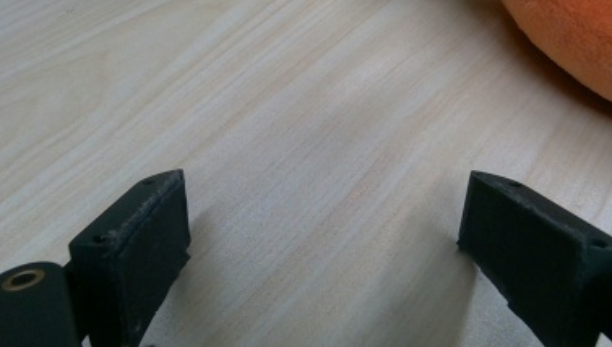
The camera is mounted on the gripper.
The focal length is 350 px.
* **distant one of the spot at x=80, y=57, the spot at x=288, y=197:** The spot at x=80, y=57
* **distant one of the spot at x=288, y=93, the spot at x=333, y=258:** The spot at x=288, y=93
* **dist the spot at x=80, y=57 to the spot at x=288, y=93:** 8.5 cm
